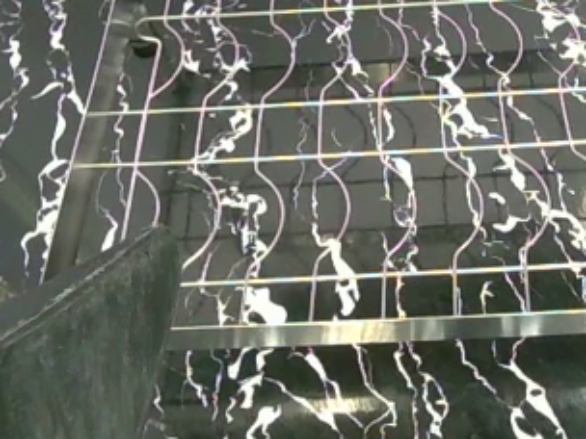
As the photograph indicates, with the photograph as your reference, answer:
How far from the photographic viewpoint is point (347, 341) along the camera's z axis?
0.437 metres

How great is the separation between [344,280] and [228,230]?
0.085 meters

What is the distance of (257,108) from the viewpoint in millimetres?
545

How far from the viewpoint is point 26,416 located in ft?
0.319

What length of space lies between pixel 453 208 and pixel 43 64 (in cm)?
34.0

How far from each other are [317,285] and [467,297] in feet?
0.301

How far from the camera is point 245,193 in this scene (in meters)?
0.511

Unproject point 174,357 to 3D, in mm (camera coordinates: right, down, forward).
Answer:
(-67, 80, 465)

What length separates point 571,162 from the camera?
1.556 ft

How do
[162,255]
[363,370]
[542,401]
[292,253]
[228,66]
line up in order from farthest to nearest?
[228,66]
[292,253]
[363,370]
[542,401]
[162,255]

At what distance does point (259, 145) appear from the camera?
0.529m

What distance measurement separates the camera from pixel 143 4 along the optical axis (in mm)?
565

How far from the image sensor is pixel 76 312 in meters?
0.110

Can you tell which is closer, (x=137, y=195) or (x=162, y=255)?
(x=162, y=255)

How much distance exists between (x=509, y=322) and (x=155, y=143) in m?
0.276

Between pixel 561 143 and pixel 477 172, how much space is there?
61 millimetres

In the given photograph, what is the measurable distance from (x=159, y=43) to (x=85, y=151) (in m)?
0.112

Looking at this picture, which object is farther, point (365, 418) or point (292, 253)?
point (292, 253)

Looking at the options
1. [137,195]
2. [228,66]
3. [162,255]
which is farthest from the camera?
[228,66]

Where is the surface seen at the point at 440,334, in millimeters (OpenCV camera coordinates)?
(85, 66, 434)

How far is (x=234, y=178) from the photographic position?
1.703 ft

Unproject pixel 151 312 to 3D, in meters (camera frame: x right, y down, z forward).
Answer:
(-0.024, 0.016, 0.139)

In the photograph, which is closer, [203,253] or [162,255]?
[162,255]
